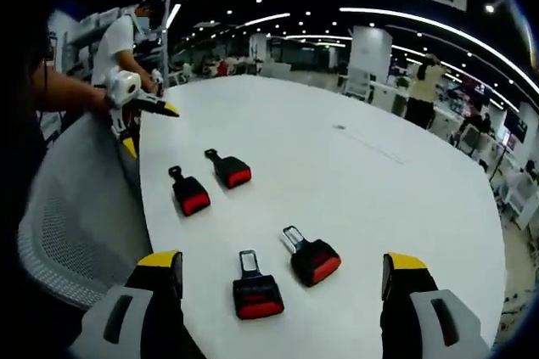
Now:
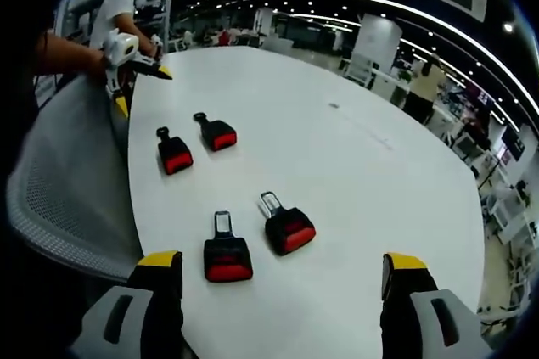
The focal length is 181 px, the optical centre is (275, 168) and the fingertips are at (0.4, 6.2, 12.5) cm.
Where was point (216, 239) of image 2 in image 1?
[244, 279]
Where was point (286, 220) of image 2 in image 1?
[311, 252]
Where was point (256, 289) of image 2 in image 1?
[288, 322]
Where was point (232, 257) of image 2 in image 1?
[262, 295]
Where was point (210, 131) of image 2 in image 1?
[223, 168]
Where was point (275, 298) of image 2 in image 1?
[307, 329]
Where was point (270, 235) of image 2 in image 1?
[297, 269]
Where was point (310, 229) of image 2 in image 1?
[335, 258]
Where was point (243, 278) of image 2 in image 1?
[274, 313]
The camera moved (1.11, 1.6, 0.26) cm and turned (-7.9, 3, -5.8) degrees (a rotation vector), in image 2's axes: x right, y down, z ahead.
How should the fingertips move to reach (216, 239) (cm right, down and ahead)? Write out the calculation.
Match in image 1: (244, 279)
Lens distortion: significant, but it mostly cancels in the depth
Corrected for the turn = (244, 279) rotated by (7.9, -3, 5.8) degrees = (227, 244)
Disparity in x = 227 - 216 = 11 px
Pixels from centre = 227 - 275 = -48 px
Depth = (focal length * move right - pixels from centre * move ahead) / disparity = (181 * 1.11 - (-48) * 0.26) / 11 = (200.91 - (-12.48)) / 11 = 213.39 / 11 = 19.4 cm
Right of the camera: about -7.0 cm
Down from the camera: about 8.5 cm
Offset = (right, down, depth) - fingertips = (-7.0, 8.5, 19.4) - (0.4, 6.2, 12.5) = (-7.4, 2.3, 6.9) cm
Between the fingers? no
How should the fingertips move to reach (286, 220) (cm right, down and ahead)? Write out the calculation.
Match in image 1: (311, 252)
Lens distortion: small
Corrected for the turn = (311, 252) rotated by (7.9, -3, 5.8) degrees = (293, 225)
Disparity in x = 293 - 286 = 7 px, too small to triangulate
Estimated depth: about 21.4 cm
Right of the camera: about 1.3 cm
Down from the camera: about 6.3 cm
Offset = (right, down, depth) - fingertips = (1.3, 6.3, 21.4) - (0.4, 6.2, 12.5) = (0.9, 0.1, 8.9) cm
Between the fingers? no
